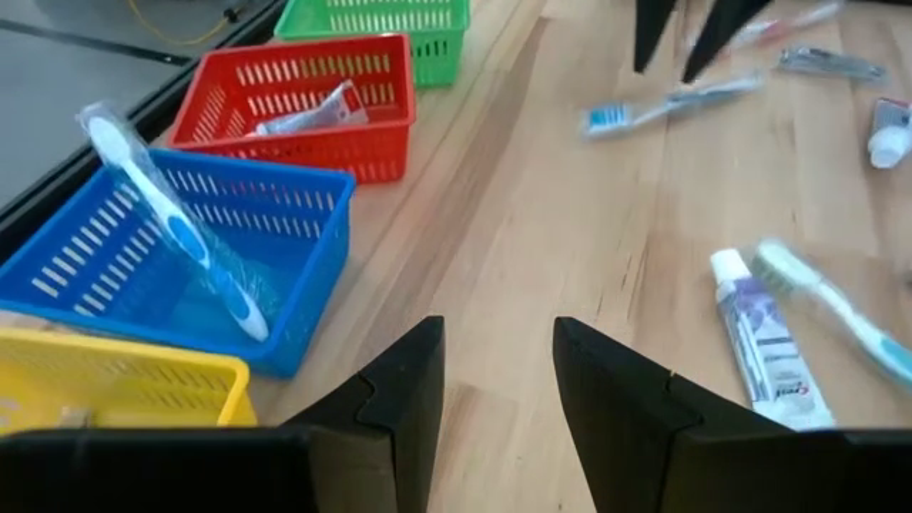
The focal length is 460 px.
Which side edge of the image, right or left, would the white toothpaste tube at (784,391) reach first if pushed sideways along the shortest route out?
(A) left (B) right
B

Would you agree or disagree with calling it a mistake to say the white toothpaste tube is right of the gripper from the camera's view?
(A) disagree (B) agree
A

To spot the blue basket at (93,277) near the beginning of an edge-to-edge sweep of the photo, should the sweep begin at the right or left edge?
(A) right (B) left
B

